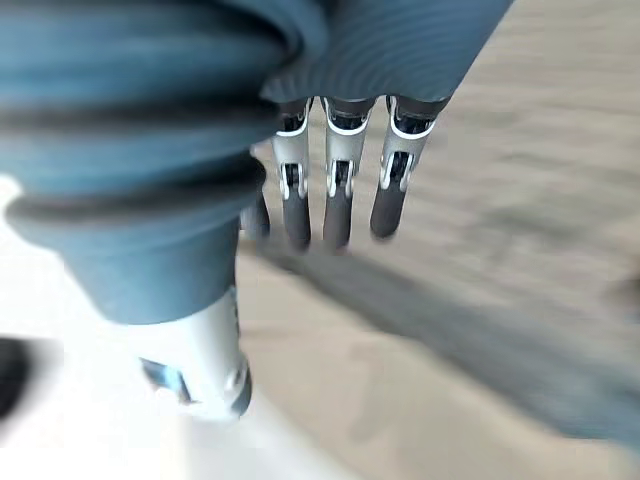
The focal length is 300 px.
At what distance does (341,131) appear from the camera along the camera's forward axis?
0.130 metres

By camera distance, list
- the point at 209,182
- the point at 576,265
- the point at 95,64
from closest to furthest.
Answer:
the point at 95,64, the point at 209,182, the point at 576,265

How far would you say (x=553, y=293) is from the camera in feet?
1.641

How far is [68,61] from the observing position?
1.50 inches

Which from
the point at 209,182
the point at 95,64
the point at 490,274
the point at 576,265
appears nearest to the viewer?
the point at 95,64

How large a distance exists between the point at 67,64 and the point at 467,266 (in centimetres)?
65.5

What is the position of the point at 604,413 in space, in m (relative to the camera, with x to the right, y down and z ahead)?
(0.432, 0.239, 0.437)

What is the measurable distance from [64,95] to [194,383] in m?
0.087

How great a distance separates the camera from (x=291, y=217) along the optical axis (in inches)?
6.31

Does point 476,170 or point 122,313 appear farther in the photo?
point 476,170

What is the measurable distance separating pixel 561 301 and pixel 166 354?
607 mm

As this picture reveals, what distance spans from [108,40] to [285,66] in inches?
1.28

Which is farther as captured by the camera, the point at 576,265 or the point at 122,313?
the point at 576,265

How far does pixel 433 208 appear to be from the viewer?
65.7cm

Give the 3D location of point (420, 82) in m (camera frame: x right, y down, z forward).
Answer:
(0.027, -0.042, 0.074)

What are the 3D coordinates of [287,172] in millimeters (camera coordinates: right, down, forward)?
(-11, -36, 138)

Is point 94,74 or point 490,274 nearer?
point 94,74

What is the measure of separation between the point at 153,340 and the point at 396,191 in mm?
113

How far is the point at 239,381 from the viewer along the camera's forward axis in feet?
0.370

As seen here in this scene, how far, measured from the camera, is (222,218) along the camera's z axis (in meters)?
0.063

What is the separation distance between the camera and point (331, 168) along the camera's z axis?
0.486ft

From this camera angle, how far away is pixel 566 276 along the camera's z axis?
49.1 cm

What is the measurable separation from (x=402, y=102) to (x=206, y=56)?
79 millimetres
